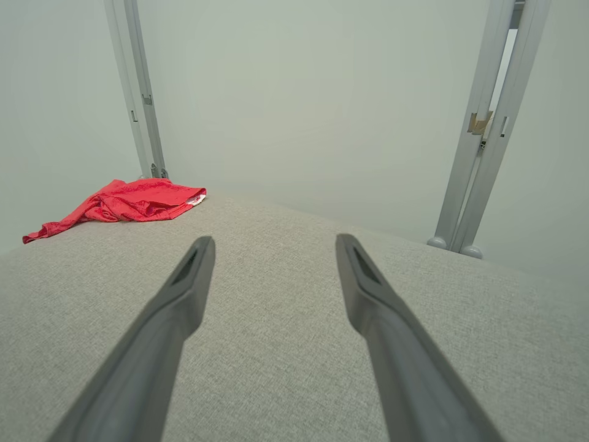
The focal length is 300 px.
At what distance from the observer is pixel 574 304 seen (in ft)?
1.07

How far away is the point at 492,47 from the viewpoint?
0.53 meters

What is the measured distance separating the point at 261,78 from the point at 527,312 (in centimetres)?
72.9

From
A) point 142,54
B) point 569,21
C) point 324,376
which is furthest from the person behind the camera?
point 142,54

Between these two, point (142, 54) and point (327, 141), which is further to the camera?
point (142, 54)

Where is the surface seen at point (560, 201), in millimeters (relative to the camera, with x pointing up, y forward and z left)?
(35, 567, -469)

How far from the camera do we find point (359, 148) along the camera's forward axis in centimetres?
71.9

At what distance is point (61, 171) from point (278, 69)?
685 millimetres

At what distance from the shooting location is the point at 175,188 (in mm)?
541

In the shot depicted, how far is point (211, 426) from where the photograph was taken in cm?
19.8

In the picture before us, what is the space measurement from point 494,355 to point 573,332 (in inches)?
3.71

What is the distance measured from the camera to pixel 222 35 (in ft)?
2.59

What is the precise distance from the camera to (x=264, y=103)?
0.81 meters

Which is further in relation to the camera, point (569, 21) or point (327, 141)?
point (327, 141)

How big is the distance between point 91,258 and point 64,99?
0.68m

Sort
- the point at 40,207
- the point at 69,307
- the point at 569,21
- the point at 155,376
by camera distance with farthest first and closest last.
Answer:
1. the point at 40,207
2. the point at 569,21
3. the point at 69,307
4. the point at 155,376

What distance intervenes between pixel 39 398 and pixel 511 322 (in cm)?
40.9

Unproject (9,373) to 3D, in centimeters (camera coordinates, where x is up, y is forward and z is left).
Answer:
(-13.3, 22.8, 24.5)

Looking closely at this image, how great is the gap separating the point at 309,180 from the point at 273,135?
15.9 cm

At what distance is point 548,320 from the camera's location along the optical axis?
0.981 feet

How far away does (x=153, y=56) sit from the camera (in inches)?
37.39

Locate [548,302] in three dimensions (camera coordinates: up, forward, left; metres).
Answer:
(-0.083, 0.326, -0.258)
